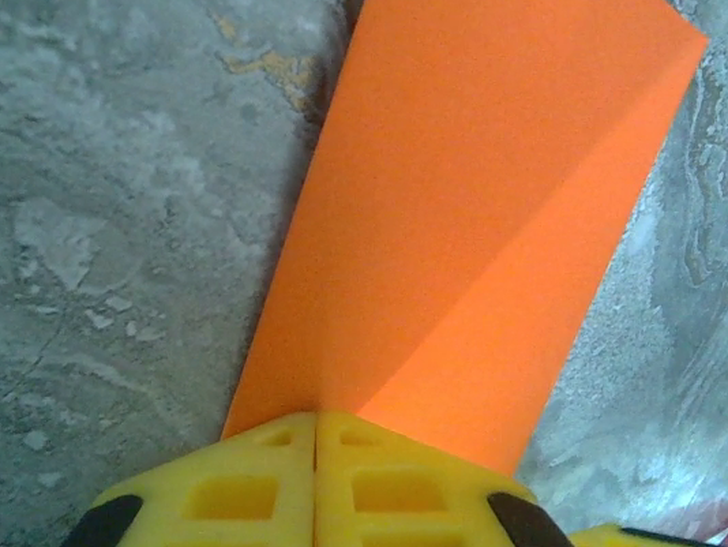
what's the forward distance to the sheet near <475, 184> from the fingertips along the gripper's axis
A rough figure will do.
2 centimeters.
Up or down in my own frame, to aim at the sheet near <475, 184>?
Up.
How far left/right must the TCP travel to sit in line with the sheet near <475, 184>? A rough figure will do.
3 centimeters right.
